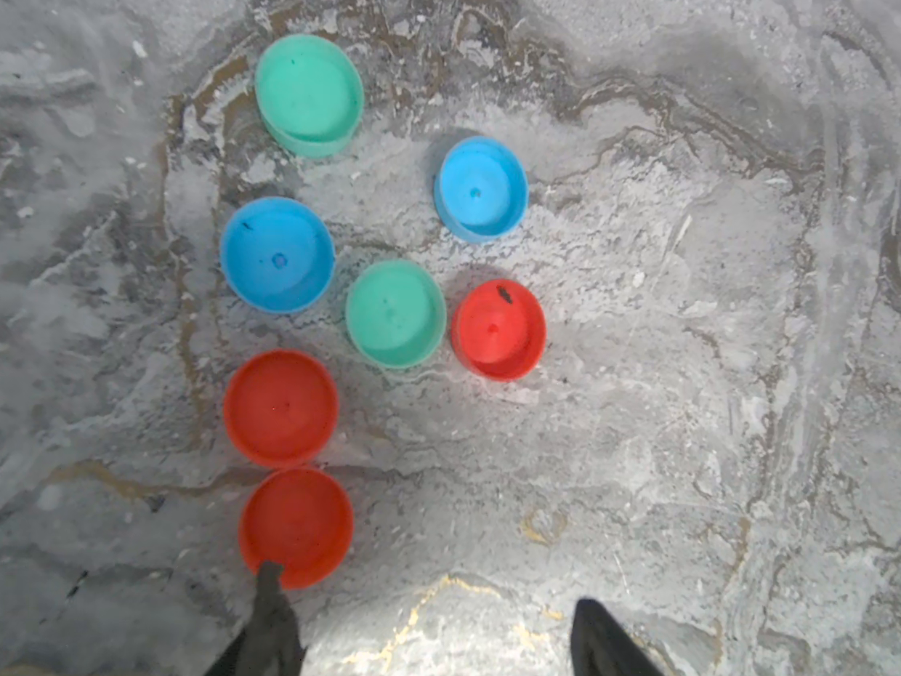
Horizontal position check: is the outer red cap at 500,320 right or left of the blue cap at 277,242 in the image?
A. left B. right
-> B
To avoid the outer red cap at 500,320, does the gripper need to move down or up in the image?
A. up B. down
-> B
